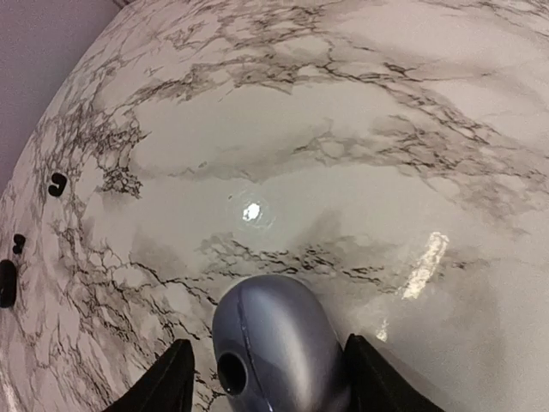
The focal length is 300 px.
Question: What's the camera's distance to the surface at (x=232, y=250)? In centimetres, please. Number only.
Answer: 14.0

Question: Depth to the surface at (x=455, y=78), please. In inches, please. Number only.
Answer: 4.6

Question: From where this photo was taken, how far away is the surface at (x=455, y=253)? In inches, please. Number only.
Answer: 3.7

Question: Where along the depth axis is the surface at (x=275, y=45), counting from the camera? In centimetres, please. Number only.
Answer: 18.8

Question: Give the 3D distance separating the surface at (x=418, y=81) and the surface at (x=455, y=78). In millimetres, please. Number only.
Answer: 20

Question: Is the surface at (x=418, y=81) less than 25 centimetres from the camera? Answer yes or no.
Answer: yes

